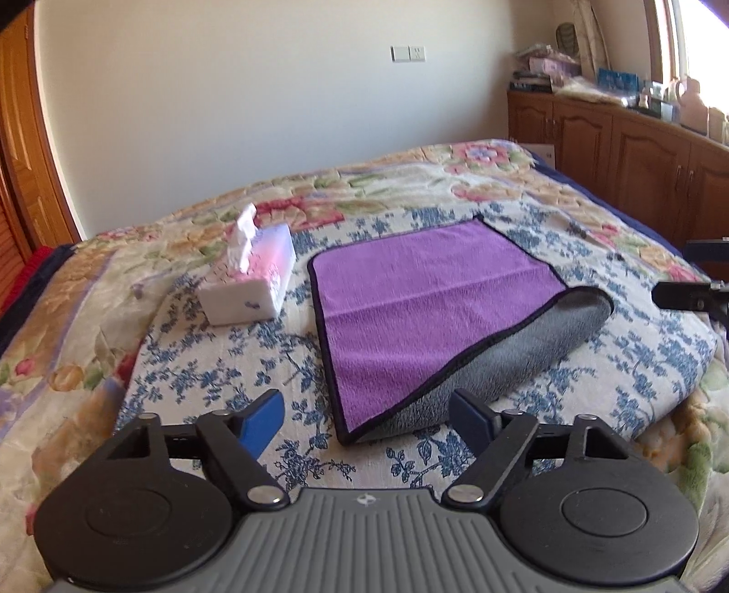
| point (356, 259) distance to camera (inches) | 17.2 |
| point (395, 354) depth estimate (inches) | 11.2 |
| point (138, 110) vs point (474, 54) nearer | point (138, 110) |
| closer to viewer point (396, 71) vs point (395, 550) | point (395, 550) |
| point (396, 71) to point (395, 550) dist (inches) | 68.1 |
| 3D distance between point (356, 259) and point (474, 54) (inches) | 63.4 |
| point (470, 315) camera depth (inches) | 12.4 |
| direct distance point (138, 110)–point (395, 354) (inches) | 65.6 |
